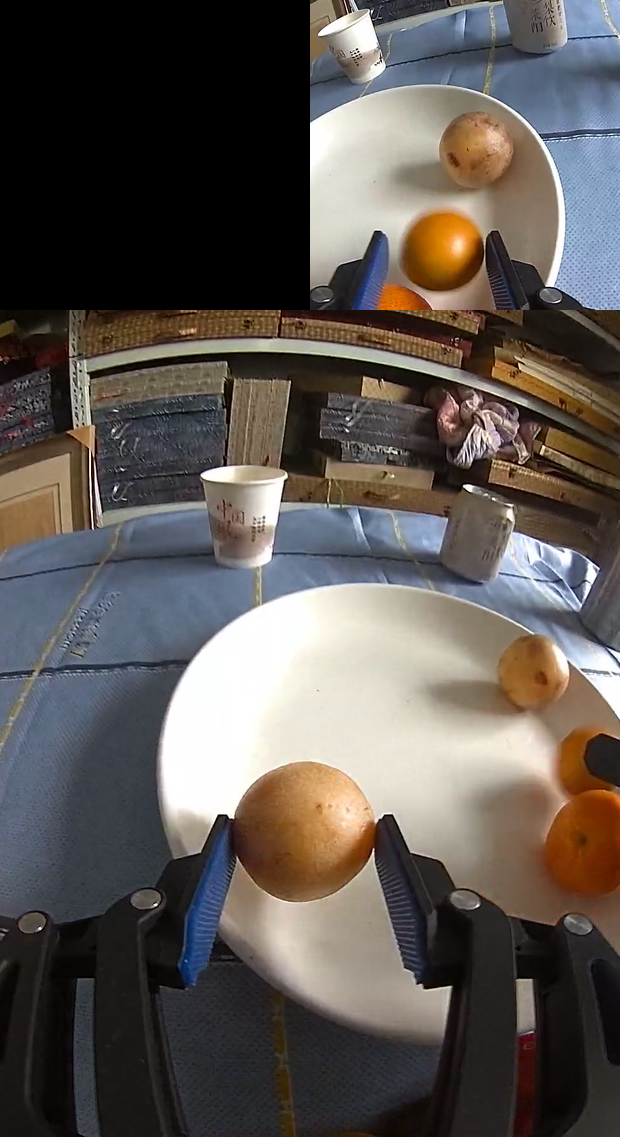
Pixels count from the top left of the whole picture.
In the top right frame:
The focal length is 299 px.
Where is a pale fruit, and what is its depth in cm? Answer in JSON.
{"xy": [476, 148], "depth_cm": 16.4}
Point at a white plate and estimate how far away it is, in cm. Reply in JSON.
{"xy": [320, 168], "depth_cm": 25.3}
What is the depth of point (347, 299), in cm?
7.5
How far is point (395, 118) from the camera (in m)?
0.254
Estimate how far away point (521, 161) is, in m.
0.169
